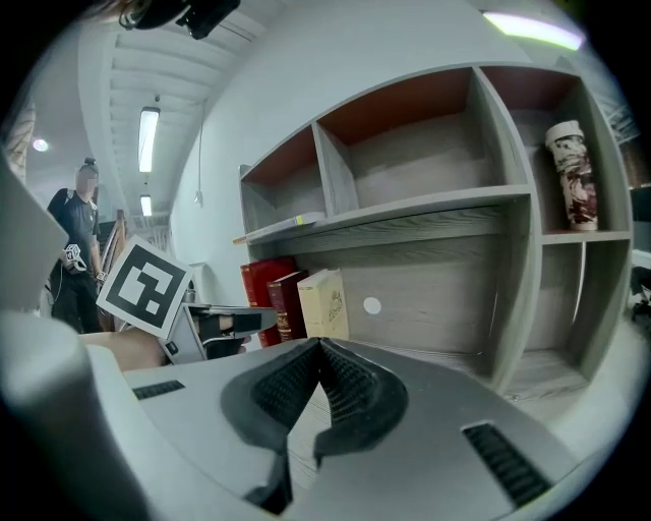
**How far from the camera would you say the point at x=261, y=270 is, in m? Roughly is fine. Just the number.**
0.40

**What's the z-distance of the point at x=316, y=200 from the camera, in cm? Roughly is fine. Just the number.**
42

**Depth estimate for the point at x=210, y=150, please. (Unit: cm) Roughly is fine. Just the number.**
84

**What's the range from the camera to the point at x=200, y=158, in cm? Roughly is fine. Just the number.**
97

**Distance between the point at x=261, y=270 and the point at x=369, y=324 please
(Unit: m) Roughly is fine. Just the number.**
0.33

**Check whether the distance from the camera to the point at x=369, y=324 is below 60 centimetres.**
Yep

